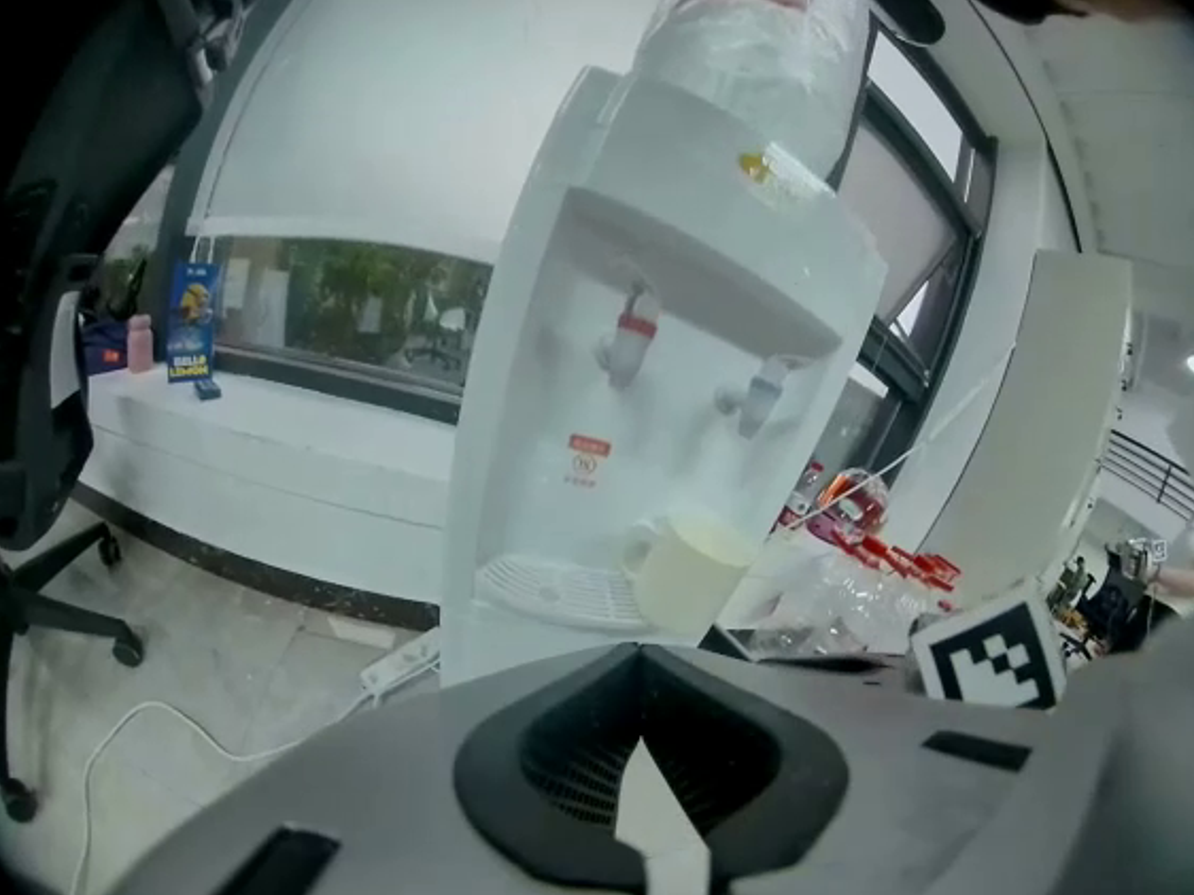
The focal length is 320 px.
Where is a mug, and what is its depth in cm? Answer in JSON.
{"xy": [687, 562], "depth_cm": 24.4}
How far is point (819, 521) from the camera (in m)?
0.994
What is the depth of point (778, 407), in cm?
28.2
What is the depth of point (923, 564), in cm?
72.6
